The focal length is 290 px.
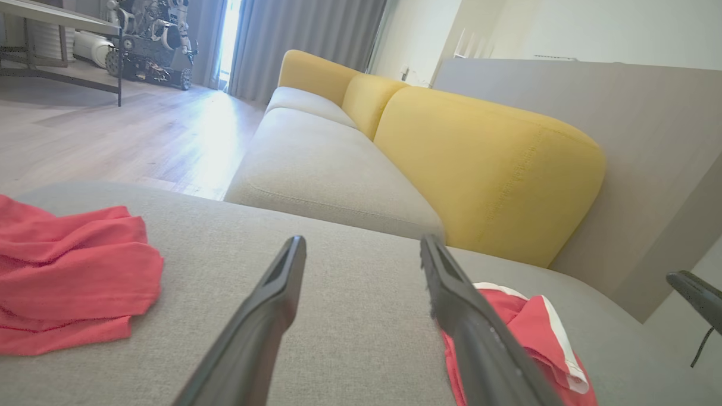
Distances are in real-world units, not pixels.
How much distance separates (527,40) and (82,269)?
76.80 inches

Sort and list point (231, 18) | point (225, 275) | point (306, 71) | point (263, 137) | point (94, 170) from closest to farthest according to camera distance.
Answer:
point (225, 275) → point (263, 137) → point (94, 170) → point (306, 71) → point (231, 18)

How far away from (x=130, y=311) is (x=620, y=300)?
0.99 m

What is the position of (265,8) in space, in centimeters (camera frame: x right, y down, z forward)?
(-102.5, -208.8, 316.1)

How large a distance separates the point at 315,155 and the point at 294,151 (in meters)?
0.06

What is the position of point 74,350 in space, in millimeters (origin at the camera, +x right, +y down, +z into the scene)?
(-203, 104, 189)

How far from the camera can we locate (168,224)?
0.35m

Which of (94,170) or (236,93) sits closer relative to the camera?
(94,170)

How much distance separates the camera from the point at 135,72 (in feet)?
8.41

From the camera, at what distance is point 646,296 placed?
0.73m

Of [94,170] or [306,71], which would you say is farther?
[306,71]

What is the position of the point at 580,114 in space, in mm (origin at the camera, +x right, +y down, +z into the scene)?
(677, -274, 894)

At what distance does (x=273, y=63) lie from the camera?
3.38 metres

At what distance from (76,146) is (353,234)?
4.680ft

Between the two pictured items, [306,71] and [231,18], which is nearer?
[306,71]

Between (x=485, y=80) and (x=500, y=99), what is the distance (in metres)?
0.19

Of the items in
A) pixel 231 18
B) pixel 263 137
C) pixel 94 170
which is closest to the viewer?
pixel 263 137

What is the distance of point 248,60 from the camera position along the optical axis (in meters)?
3.32

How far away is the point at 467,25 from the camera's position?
178.2 cm

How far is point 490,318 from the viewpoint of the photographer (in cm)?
6.6

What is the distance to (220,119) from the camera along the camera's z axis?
7.498 ft

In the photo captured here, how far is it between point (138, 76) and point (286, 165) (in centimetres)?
279.3

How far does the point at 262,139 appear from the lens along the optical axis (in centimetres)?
91.4
